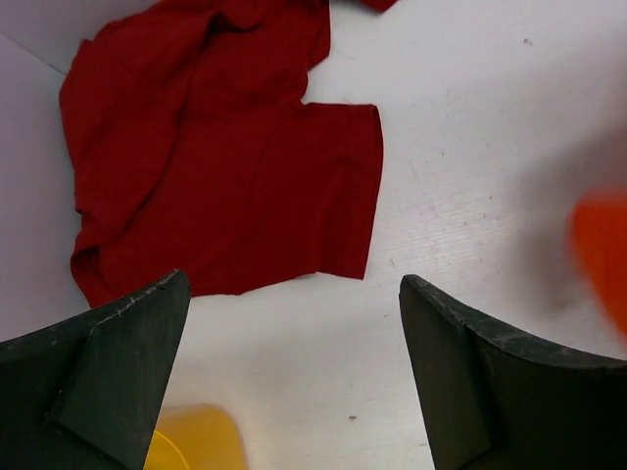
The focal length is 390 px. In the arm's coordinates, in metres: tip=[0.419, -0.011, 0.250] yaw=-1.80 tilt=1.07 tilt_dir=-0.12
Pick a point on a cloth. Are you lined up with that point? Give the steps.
Cloth: at (227, 181)
Where the gripper would land, going straight down: (348, 297)
Gap right in the image ~ -0.129 m
Gap up in the image ~ 0.124 m
Image right, in the arm's axes = (cos(yaw), sin(yaw)) = (cos(-1.80), sin(-1.80)) = (-0.227, -0.974)
Image up, in the arm's axes = (-sin(yaw), cos(yaw)) = (0.974, -0.227)
Move = gap right * image right + gap up * image up = -0.129 * (-0.227, -0.974) + 0.124 * (0.974, -0.227) = (0.150, 0.097) m
New position = tip + move = (0.419, -0.011) + (0.150, 0.097) = (0.569, 0.086) m
Length of the move = sqrt(0.150**2 + 0.097**2) = 0.179 m
Lined up (within 0.02 m)? 0.179 >= 0.02, so no
